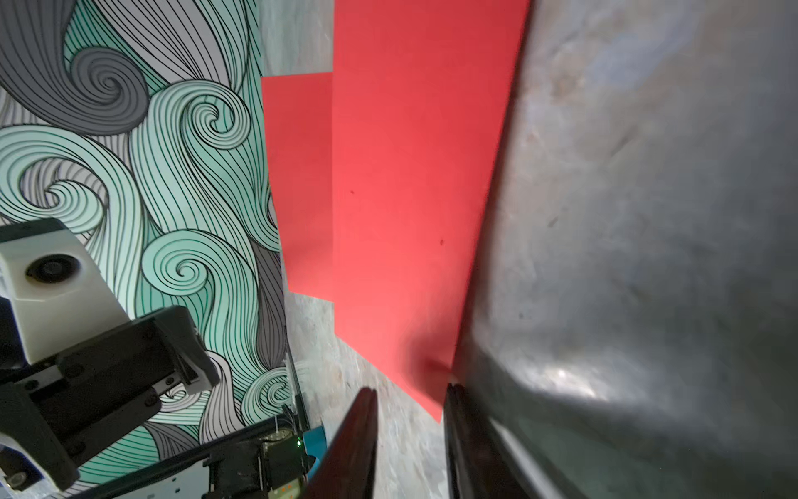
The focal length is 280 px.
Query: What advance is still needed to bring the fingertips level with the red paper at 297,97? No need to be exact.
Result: 89 millimetres
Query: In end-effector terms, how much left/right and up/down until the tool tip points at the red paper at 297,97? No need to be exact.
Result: left: 54 millimetres, up: 87 millimetres
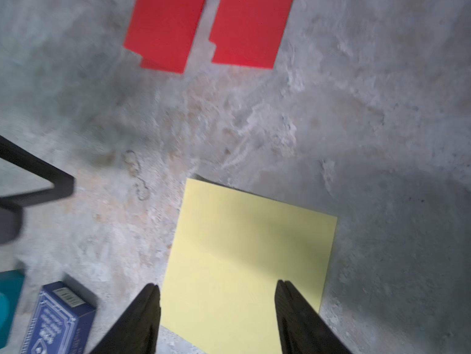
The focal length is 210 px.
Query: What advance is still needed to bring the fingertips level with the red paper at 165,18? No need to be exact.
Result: 189 millimetres
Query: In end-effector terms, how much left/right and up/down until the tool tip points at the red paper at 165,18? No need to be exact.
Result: left: 52 millimetres, up: 130 millimetres
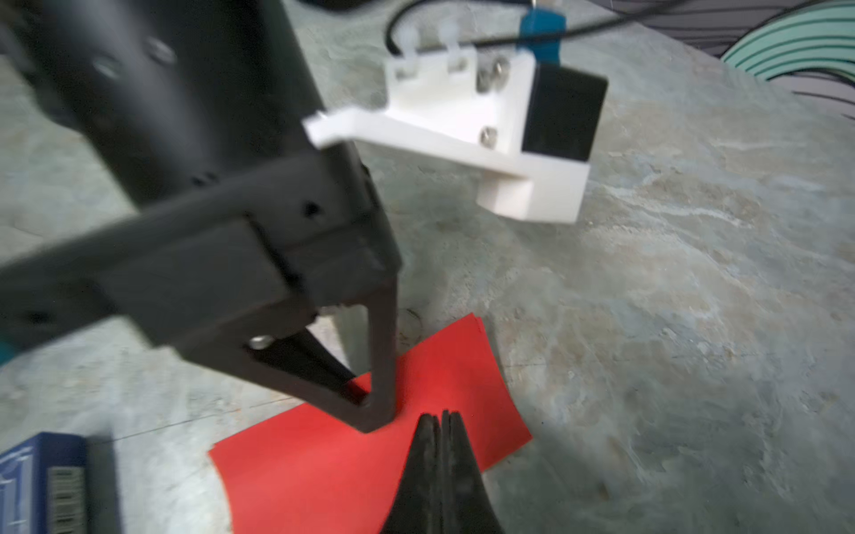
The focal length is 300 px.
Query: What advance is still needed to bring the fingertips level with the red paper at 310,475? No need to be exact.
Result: 13 millimetres
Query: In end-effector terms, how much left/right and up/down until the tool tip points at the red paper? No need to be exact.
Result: left: 54 millimetres, down: 43 millimetres
